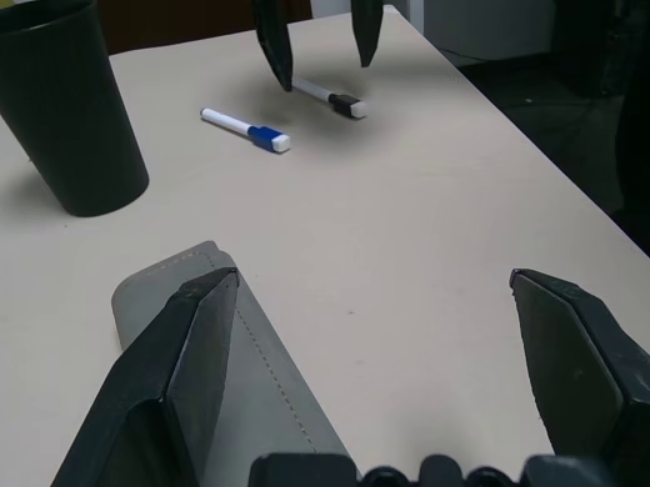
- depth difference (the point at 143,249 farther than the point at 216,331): 18.1 cm
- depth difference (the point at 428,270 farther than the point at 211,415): 14.0 cm
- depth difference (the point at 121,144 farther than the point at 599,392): 23.5 cm
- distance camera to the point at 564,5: 241.1 cm
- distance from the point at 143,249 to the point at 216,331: 19.9 cm
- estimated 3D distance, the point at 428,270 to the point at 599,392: 16.1 cm
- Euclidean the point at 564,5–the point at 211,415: 288.4 cm
